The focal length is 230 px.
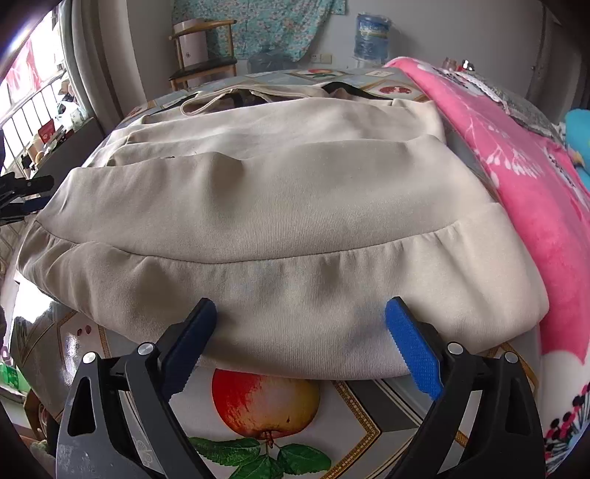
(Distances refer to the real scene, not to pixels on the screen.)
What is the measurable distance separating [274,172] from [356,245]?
79 millimetres

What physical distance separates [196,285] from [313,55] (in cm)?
199.4

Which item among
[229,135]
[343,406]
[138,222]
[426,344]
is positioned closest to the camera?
[426,344]

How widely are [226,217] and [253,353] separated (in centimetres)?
8.1

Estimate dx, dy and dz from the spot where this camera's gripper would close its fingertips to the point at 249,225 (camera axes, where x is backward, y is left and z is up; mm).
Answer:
(-2, 31, 46)

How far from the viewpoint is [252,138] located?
20.6cm

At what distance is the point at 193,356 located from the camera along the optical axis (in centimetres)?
7.9

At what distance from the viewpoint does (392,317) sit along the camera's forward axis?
0.098 meters

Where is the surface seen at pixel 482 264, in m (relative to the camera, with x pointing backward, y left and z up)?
(-0.100, -0.106, -0.013)

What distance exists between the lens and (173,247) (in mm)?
124

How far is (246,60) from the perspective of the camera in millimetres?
1339

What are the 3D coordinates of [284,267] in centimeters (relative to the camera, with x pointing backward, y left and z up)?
(-11.9, 0.9, -1.3)

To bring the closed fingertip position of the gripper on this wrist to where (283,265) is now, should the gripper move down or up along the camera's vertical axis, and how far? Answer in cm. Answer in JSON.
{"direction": "up", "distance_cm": 2.4}

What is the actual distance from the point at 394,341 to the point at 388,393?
30mm

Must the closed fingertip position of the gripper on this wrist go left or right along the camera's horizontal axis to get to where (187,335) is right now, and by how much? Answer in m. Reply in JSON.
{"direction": "left", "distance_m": 0.047}

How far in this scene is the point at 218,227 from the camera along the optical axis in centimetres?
13.0

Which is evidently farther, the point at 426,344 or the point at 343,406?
the point at 343,406

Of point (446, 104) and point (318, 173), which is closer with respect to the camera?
point (318, 173)

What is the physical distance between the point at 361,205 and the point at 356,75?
0.466m

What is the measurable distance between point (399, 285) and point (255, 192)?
105 mm

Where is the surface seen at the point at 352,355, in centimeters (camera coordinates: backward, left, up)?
(-9.9, -2.5, -5.5)

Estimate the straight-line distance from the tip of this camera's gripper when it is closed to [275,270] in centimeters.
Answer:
2.9

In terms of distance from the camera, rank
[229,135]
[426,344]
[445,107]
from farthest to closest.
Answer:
[445,107] → [229,135] → [426,344]

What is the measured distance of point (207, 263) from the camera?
12.1 centimetres

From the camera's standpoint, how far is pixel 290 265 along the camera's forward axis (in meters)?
0.119

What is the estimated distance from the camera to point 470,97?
33.1 cm
